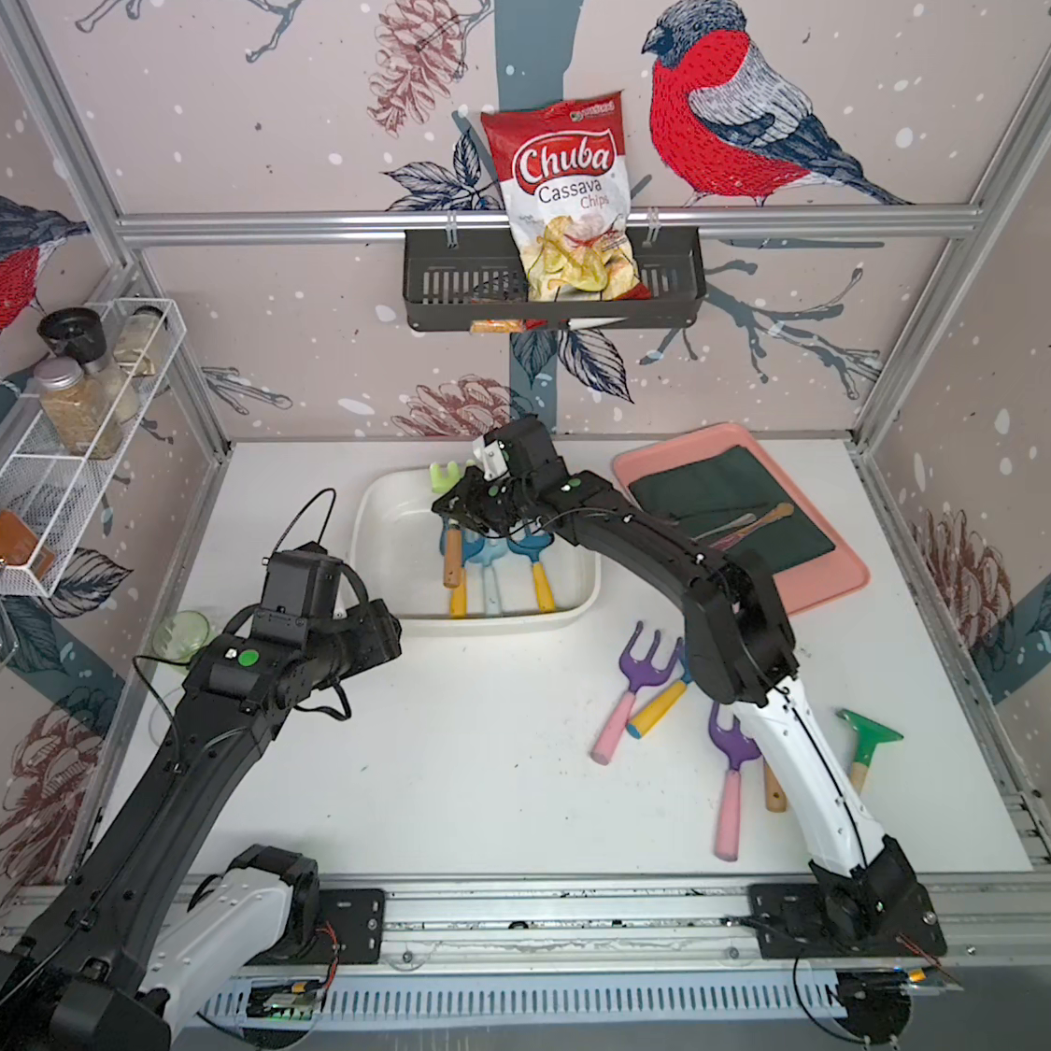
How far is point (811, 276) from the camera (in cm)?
106.1
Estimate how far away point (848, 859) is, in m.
0.644
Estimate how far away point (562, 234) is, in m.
0.854
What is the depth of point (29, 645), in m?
0.810
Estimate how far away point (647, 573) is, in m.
0.704
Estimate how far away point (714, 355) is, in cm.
117.7
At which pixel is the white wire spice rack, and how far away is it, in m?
(84, 415), 0.735 m
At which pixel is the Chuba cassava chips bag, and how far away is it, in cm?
(563, 163), 82.7 cm
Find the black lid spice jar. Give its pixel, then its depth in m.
(79, 333), 0.744 m
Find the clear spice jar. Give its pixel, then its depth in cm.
(141, 339), 86.5 cm
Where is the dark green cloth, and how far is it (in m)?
(697, 497), 1.165 m
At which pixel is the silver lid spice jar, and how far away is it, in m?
(74, 403), 0.724 m
